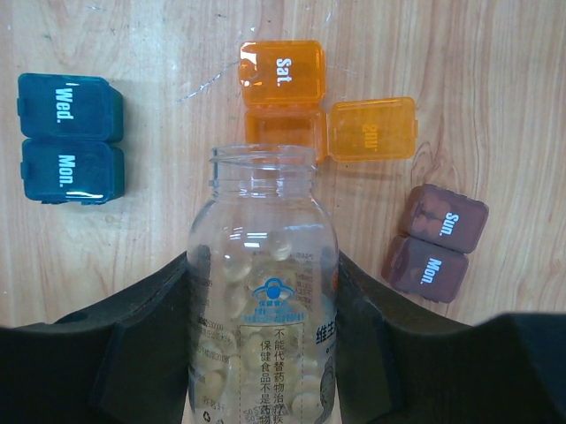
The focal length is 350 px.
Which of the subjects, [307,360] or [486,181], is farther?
[486,181]

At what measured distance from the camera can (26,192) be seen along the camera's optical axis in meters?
0.156

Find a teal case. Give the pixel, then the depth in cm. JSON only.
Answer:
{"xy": [69, 134], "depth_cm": 15.5}

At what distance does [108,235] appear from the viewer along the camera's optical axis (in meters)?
0.185

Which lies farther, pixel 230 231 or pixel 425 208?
pixel 425 208

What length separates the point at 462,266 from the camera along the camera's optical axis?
180 millimetres

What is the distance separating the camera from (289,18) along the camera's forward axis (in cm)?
17.9

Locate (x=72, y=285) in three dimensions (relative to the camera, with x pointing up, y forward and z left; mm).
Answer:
(-42, 187, 114)

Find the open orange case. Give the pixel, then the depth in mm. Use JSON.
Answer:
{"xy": [283, 97], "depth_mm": 161}

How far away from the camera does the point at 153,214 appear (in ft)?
0.609

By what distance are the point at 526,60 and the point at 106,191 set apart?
235 millimetres

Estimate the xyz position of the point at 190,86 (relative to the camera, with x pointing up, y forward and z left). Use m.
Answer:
(0.065, 0.179, 0.047)

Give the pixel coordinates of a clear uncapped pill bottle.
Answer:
(263, 291)

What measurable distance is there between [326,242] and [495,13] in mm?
177

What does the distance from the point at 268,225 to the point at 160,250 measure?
0.359 ft

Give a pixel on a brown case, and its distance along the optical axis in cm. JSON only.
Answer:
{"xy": [435, 244], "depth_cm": 17.8}

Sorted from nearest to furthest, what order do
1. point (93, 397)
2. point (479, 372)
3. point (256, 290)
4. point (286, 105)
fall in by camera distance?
point (479, 372) → point (93, 397) → point (256, 290) → point (286, 105)

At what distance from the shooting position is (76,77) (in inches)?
6.03

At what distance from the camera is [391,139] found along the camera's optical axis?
16.0cm

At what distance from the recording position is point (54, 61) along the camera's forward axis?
17.2 cm

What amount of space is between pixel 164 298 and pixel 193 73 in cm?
12.9
